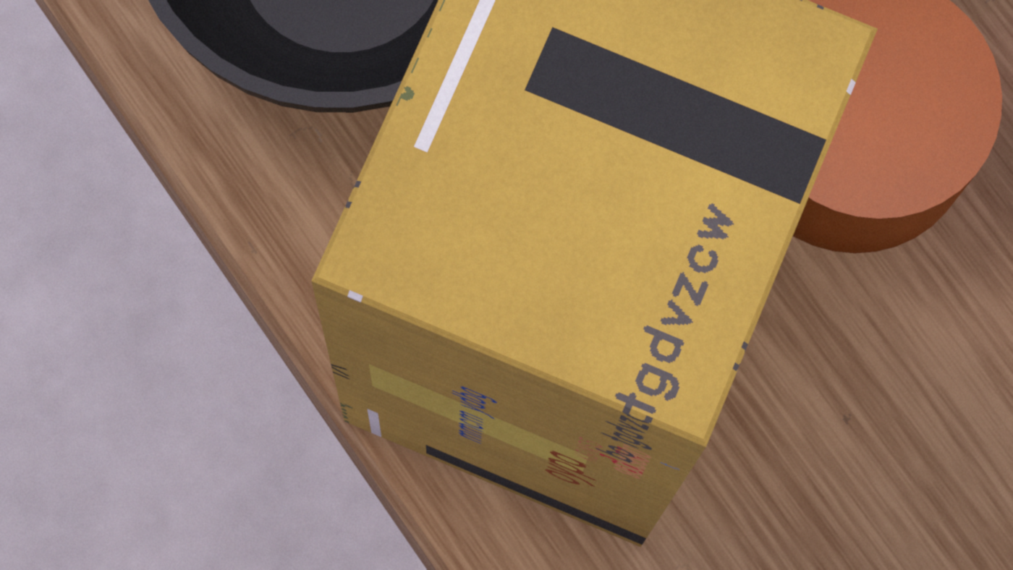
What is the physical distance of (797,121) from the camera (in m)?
0.38

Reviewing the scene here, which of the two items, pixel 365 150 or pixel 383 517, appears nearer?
pixel 365 150

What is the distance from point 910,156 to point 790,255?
37 millimetres

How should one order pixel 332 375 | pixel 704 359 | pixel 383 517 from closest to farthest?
pixel 704 359
pixel 332 375
pixel 383 517

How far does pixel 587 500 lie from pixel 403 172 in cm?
10.7

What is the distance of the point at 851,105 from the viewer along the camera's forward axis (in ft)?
1.57

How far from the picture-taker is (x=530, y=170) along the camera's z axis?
37.3 cm

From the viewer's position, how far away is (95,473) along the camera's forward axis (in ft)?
4.15

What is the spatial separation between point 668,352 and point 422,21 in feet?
0.51

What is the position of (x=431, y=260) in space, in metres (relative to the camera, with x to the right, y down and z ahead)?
(-0.011, -0.004, 0.370)

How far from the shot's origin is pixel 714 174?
37.4cm

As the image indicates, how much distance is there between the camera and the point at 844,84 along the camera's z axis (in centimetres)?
37.7

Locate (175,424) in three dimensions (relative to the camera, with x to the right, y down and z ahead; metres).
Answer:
(-0.167, 0.070, 1.271)

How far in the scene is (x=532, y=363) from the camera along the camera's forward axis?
0.37 m

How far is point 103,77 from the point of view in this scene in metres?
0.51

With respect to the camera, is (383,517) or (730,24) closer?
(730,24)

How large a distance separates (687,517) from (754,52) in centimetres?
13.7

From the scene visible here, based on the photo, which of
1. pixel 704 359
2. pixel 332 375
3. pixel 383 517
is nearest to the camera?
pixel 704 359

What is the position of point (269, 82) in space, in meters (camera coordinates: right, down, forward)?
(-0.044, -0.038, 0.474)

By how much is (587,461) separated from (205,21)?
132 mm

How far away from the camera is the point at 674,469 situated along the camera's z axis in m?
0.39
